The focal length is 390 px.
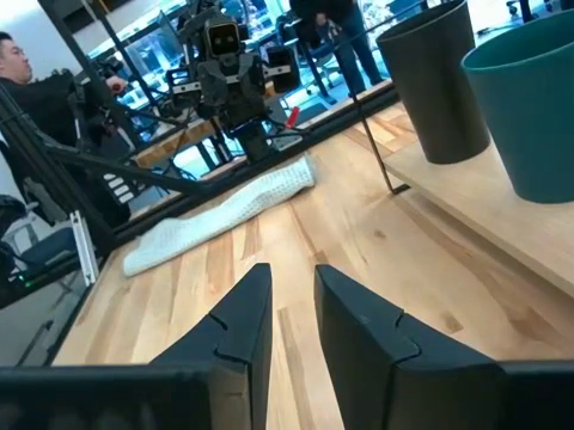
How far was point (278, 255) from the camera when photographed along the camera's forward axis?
476mm

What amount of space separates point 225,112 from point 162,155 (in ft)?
3.64

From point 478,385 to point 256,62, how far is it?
1.823 feet

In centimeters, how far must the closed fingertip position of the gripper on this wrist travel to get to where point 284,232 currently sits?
40.8

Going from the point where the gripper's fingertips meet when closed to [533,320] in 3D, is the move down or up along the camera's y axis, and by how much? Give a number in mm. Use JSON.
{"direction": "down", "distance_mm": 50}

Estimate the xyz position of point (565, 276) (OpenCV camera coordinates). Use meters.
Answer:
(0.155, 0.034, 0.225)

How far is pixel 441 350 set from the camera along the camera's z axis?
65 mm

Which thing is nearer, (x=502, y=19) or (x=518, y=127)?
(x=518, y=127)

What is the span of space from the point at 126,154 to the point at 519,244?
74.19 inches

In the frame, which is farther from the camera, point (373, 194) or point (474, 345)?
point (373, 194)

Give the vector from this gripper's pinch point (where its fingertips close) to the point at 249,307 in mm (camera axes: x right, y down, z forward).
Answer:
(-12, 0, -34)

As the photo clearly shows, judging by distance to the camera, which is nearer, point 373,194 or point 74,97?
point 373,194

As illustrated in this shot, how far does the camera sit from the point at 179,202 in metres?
0.77

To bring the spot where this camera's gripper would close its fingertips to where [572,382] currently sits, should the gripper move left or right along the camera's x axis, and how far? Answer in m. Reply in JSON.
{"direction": "right", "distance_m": 0.022}

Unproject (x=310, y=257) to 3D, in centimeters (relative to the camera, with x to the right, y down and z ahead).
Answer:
(2.5, 4.8, 44.0)

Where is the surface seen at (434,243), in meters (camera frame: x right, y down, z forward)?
(0.136, 0.026, 0.367)

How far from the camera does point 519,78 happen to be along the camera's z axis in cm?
22.7

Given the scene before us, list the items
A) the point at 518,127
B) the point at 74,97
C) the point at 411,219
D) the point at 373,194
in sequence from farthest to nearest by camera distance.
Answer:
the point at 74,97, the point at 373,194, the point at 411,219, the point at 518,127

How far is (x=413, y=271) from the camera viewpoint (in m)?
0.35

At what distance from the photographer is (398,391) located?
6.2 centimetres

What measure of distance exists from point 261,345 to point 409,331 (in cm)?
2.7

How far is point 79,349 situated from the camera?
492 millimetres

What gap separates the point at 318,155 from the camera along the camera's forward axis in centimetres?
69.7

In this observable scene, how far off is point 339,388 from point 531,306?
23.9 centimetres

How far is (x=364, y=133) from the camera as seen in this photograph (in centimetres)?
69.2

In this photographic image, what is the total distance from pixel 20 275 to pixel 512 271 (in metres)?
0.90

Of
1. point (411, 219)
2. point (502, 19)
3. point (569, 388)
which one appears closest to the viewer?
point (569, 388)
